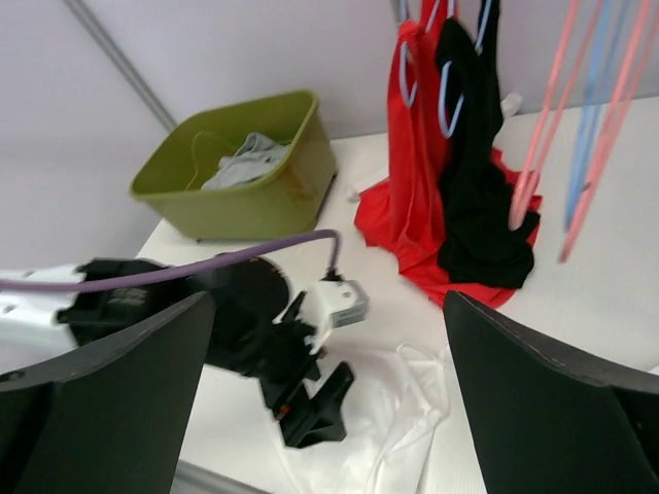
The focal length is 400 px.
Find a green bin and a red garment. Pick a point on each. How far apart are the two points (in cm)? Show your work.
Green bin: pixel (278, 205), depth ≈ 67.9 cm
Red garment: pixel (399, 218), depth ≈ 55.3 cm
Gap in the image plane ≈ 18.5 cm
Depth gap = 67.9 - 55.3 = 12.6 cm
Straight-line distance = √(gap in the image plane² + depth gap²) = √(18.5² + 12.6²) = 22.4 cm
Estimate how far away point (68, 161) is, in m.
0.872
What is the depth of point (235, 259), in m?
0.318
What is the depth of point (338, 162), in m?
0.872
